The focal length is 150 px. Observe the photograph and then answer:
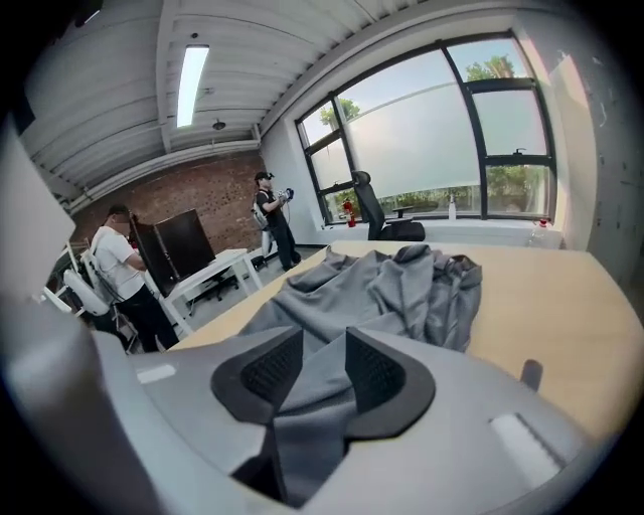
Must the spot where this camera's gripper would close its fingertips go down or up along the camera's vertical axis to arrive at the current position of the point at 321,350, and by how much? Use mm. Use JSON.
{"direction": "down", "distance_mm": 95}

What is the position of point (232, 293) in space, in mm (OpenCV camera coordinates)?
(-1548, 650, 2198)

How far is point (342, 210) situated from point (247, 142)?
90.56 inches

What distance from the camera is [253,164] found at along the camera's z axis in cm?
281.6

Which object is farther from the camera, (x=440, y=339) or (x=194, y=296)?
(x=194, y=296)

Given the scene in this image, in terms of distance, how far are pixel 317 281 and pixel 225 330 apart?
277 mm

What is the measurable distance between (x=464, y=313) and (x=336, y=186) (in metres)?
2.606

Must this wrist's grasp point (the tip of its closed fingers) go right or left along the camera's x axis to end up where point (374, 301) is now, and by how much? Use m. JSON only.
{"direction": "right", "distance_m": 0.101}

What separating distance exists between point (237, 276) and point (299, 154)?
2.271 meters

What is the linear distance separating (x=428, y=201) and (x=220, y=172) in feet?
11.727

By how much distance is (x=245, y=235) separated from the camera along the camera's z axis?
2912 millimetres

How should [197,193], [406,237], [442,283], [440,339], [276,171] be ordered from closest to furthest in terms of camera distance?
1. [440,339]
2. [442,283]
3. [406,237]
4. [197,193]
5. [276,171]

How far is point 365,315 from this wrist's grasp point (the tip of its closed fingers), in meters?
0.176

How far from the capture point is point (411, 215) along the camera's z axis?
1.901 meters

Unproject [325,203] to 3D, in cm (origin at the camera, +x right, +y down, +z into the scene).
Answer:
(-4.1, -96.4, 283.6)

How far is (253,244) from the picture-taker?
3.053 metres

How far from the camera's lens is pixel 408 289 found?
268 mm

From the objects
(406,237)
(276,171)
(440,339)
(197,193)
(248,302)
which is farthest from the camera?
(276,171)

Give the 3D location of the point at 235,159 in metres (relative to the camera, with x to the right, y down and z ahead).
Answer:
(-1.889, -1.942, 2.542)

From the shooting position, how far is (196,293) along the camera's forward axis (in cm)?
222.4

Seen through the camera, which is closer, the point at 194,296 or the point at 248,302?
the point at 248,302

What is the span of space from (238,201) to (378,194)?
264.9 centimetres

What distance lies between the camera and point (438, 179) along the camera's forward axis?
1.487 m

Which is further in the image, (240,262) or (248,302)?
(240,262)

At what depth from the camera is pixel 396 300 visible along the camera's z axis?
260mm

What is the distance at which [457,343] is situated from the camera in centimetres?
14.9

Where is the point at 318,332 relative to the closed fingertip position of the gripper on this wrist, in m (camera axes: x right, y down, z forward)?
(-0.008, 0.077, 0.126)
